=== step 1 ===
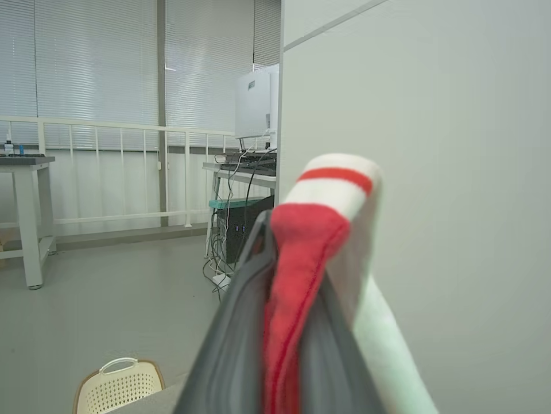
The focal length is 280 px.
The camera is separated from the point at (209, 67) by 2.92 m.
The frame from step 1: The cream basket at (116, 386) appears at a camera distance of 0.97 m.
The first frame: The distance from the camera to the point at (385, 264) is 0.72 m.
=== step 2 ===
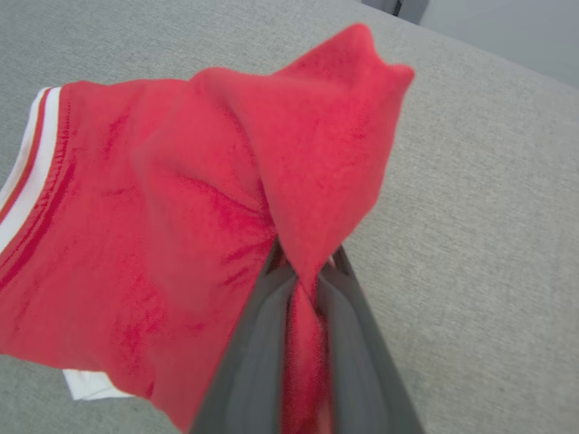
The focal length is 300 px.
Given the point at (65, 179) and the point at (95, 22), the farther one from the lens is the point at (95, 22).
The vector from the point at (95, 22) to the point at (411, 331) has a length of 0.32 m.
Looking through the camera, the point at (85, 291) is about 0.16 m away.
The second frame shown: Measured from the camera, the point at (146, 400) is 0.15 m away.
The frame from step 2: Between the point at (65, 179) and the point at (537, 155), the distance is 0.31 m.
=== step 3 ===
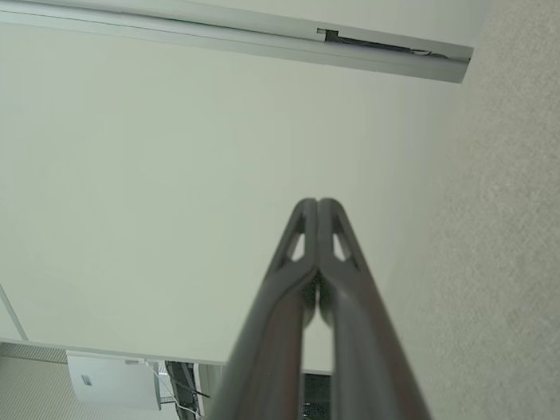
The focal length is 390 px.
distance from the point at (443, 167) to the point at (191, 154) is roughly 0.54 m
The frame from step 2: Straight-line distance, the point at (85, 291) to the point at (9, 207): 0.07 m.
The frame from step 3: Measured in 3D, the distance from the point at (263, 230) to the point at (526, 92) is 0.70 m.
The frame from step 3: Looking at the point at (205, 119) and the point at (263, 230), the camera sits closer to the point at (205, 119).
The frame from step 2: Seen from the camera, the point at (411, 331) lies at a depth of 0.16 m.
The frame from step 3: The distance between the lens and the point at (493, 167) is 0.26 m.
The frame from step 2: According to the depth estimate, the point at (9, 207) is 0.17 m from the camera.
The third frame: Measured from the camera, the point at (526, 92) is 0.23 m away.
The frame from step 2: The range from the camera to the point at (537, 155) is 0.20 m.
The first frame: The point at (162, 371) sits 1.17 m from the camera.
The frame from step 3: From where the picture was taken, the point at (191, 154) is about 0.78 m away.
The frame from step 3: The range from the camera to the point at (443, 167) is 0.37 m.
